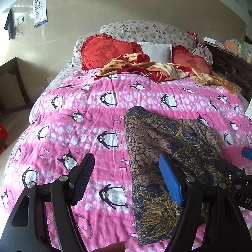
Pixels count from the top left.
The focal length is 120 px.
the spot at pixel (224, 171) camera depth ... 4in
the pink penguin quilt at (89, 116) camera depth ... 13in
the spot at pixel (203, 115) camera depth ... 13in
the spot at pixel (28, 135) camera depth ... 11in
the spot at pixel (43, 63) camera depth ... 40in
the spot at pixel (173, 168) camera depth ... 3in
